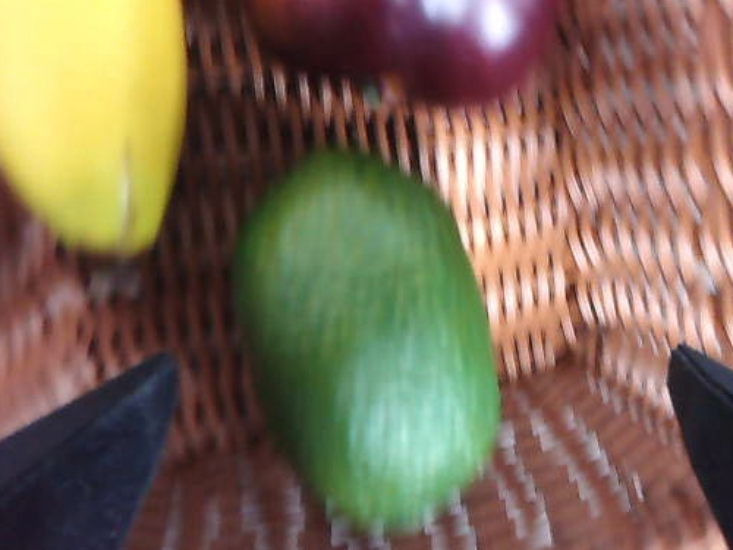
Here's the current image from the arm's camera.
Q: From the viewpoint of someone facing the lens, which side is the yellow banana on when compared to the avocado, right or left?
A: right
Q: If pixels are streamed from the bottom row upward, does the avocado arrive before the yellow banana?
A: yes
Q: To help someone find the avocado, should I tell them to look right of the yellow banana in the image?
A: yes
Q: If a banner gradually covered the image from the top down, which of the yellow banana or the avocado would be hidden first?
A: the yellow banana
